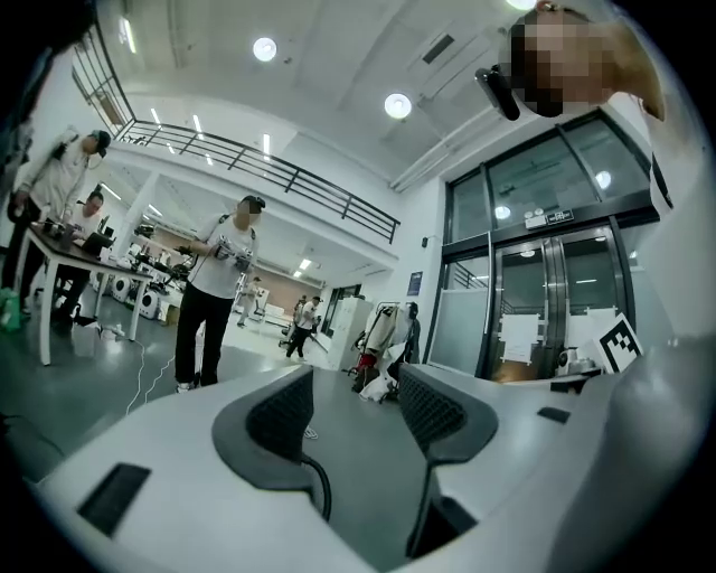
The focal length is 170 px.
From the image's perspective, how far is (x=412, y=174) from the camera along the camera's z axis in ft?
12.88

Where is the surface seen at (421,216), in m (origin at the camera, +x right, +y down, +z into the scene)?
(1.488, -1.540, 3.624)

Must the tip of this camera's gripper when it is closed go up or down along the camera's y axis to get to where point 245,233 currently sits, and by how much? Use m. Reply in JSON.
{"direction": "up", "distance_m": 0.476}

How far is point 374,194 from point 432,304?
3189mm

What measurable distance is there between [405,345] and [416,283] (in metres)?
1.21

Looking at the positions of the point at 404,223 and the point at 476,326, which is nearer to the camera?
the point at 476,326

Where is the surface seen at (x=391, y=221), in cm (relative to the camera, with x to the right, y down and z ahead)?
(91.3, -166.0, 431.7)

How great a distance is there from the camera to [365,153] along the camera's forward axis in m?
3.99

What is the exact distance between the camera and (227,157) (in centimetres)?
260.8

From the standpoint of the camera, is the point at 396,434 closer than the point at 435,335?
Yes

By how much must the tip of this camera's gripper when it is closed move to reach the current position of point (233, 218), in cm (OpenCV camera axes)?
(-103.3, -58.8, 106.4)

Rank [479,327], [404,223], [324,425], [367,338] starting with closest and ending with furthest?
[324,425] < [479,327] < [367,338] < [404,223]

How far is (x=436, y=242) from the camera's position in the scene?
310.3 cm

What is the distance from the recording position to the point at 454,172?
10.402 ft

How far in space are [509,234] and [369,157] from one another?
156.66 inches

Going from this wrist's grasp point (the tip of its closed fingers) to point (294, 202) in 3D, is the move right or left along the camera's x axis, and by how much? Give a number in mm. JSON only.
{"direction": "left", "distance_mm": 1202}

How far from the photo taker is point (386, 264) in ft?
12.68

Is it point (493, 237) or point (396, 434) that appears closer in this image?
point (396, 434)

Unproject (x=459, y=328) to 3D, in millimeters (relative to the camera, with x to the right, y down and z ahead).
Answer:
(1653, 734, 2442)

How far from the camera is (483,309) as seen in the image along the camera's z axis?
2173 millimetres

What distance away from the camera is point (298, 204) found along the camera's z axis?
300.4 cm

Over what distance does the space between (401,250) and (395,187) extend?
6.882ft

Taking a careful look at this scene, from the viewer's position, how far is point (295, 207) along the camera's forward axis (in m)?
2.98

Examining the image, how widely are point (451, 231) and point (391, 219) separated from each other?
5.221 ft

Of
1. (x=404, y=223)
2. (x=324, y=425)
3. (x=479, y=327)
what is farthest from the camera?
(x=404, y=223)

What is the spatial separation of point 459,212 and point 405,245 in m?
1.42

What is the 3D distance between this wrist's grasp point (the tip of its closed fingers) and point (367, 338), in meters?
3.07
